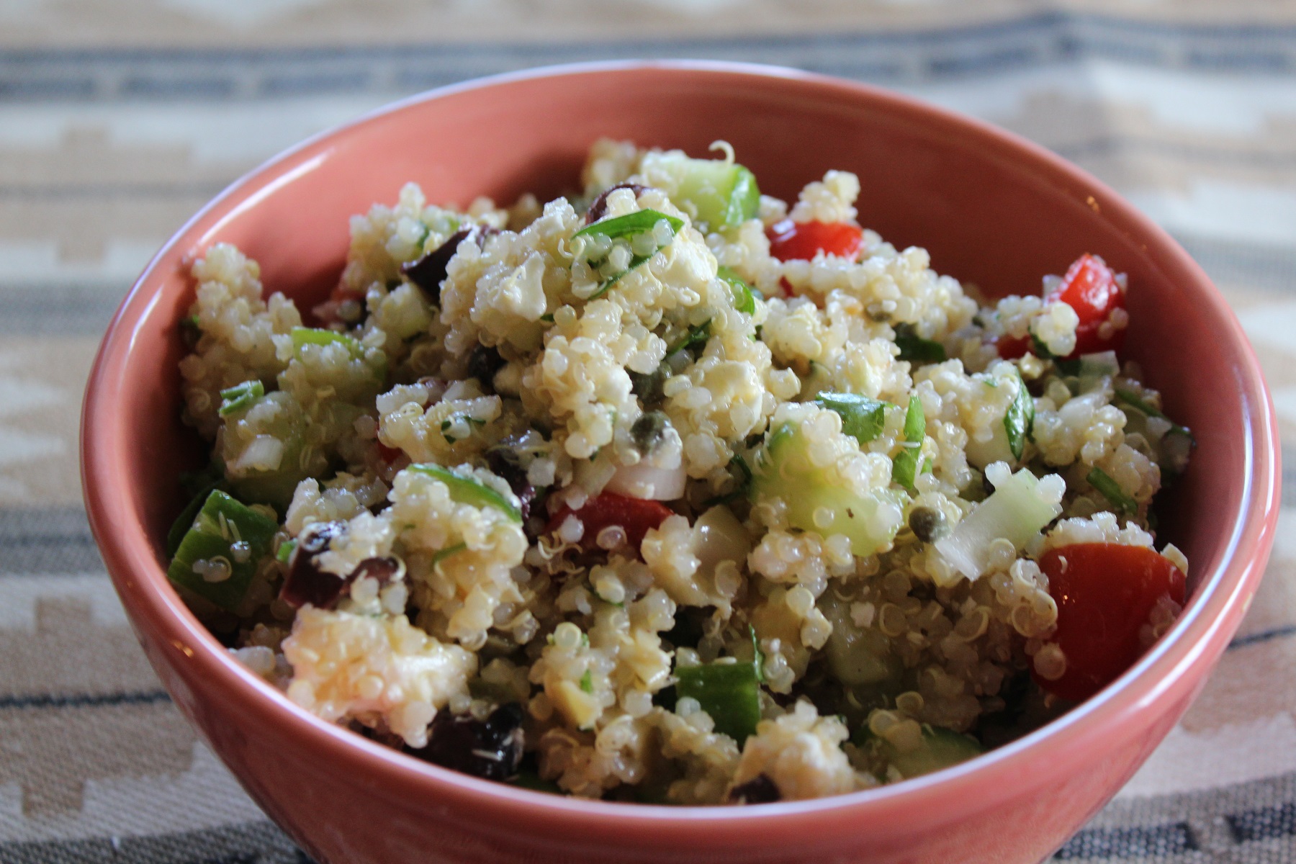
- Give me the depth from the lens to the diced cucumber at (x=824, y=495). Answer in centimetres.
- Around 20.8cm.
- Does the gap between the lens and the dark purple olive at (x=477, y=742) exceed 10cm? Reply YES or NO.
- YES
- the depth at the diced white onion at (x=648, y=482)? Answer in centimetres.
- About 20.9cm from the camera.
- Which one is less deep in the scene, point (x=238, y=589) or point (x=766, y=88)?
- point (x=238, y=589)
